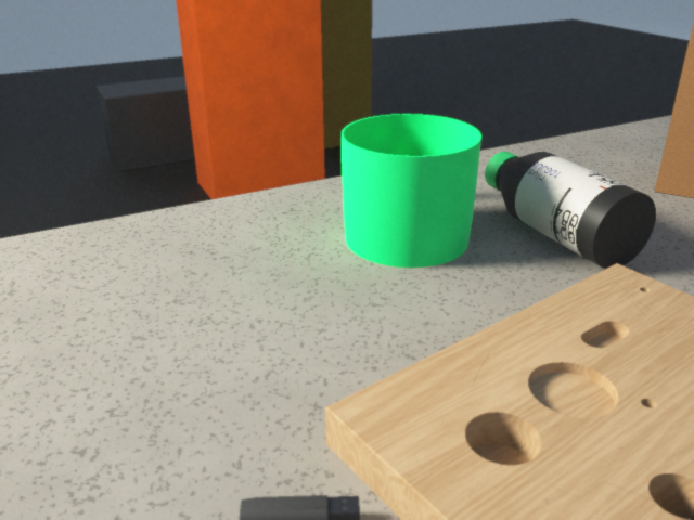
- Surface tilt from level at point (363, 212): 88 deg
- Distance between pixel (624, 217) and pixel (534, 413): 0.19 meters
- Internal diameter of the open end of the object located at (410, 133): 0.09 meters
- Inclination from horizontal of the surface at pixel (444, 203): 89 deg
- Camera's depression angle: 28 deg
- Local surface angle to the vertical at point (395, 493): 0 deg
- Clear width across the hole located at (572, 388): 0.04 meters
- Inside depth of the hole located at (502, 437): 0.02 meters
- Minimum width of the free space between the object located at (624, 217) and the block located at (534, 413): 0.02 meters
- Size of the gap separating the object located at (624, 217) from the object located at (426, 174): 0.03 meters
